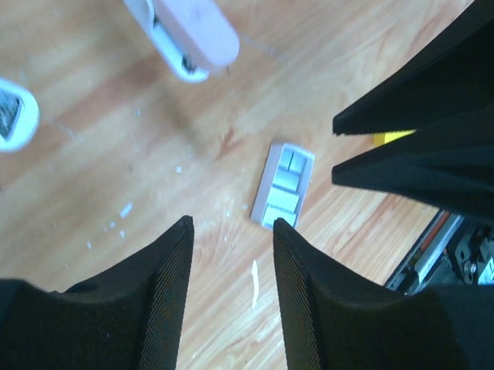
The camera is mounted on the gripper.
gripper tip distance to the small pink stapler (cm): 9.5
